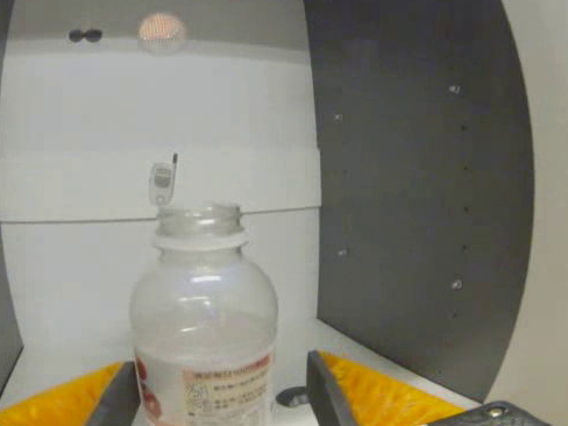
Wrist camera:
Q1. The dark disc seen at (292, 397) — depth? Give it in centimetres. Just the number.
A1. 30.1

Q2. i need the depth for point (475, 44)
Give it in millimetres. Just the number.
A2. 217

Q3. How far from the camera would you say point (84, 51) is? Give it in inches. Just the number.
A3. 12.4

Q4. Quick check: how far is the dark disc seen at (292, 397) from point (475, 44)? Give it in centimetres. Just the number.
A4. 35.3

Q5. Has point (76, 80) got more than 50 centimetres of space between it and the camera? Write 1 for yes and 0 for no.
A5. 0

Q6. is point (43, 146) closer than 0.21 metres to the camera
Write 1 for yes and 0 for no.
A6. 0

